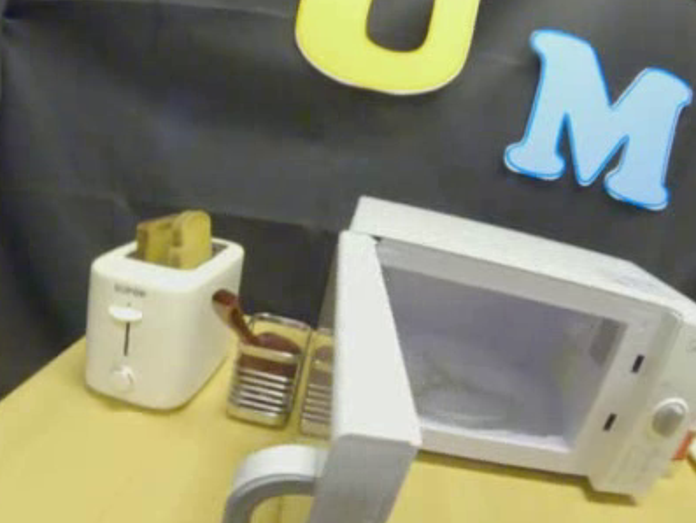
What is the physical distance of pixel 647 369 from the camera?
0.553m

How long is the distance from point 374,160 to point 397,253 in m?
0.469

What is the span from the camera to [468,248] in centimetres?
57.7

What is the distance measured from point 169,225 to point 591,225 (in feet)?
2.613

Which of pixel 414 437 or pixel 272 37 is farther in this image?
pixel 272 37

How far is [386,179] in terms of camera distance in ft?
3.205

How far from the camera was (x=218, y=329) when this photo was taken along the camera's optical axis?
2.179 ft

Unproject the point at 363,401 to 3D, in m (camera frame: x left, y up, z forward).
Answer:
(-0.006, -0.059, 0.204)

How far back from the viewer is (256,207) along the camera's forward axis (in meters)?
0.950

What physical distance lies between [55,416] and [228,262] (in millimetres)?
292

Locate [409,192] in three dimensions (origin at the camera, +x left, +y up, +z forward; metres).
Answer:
(-0.109, 0.141, 0.988)

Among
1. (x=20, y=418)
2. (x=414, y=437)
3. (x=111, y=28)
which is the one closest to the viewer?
(x=414, y=437)

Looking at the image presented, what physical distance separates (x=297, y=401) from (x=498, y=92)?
71.3cm

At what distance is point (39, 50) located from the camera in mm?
807

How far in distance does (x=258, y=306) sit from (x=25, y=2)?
778 mm

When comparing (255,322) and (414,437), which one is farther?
(255,322)

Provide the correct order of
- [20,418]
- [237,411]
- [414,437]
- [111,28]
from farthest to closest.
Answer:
[111,28] → [237,411] → [20,418] → [414,437]

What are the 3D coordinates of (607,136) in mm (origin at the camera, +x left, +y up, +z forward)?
(-504, 290, 990)

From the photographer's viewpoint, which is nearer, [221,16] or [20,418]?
[20,418]

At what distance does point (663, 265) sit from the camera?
1051 millimetres

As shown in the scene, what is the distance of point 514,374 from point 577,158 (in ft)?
1.742

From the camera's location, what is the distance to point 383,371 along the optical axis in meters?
0.236

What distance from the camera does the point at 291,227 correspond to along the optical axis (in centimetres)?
96.7
